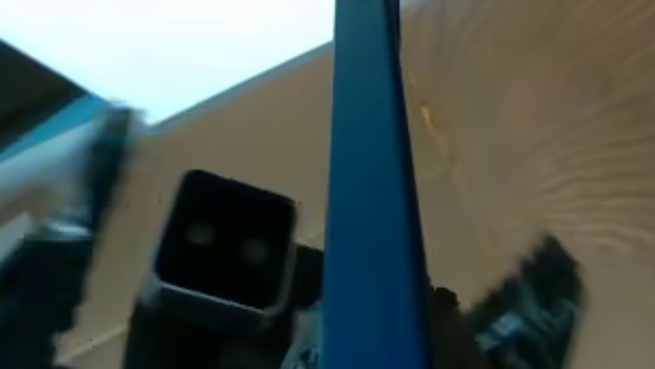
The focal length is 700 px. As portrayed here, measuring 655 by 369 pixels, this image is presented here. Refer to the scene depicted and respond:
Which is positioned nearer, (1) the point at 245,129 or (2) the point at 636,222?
(2) the point at 636,222

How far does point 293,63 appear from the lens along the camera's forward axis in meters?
0.948

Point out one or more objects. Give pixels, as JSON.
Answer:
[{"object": "phone", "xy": [368, 155]}]

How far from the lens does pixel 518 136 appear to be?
1.891 ft

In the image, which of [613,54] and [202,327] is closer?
[202,327]

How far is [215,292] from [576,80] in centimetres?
27.9

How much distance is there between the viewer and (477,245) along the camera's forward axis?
904 millimetres

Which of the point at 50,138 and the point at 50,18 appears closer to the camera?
the point at 50,18

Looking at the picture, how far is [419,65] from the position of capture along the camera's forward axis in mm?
837

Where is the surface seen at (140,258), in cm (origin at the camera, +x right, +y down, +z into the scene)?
(-24.5, 9.5, 95.1)

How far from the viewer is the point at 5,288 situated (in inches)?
4.83

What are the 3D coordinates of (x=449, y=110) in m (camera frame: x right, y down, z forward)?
(0.142, -0.086, 0.794)

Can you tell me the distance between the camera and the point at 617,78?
0.350 meters

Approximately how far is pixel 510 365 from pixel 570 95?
1.020ft

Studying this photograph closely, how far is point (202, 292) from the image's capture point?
21.1cm

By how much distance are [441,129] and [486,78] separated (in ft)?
1.042

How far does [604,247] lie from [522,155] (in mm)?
119

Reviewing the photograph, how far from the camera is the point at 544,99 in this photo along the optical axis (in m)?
0.474
